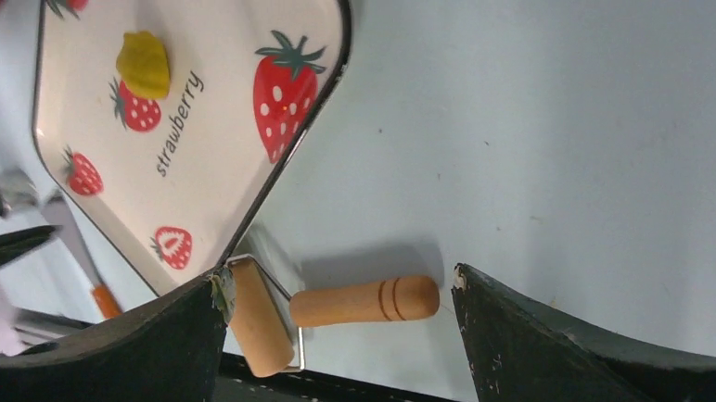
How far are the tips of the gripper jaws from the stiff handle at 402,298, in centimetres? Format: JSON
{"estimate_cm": 11.2}
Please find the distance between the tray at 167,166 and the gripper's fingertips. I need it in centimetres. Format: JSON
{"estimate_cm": 26.6}
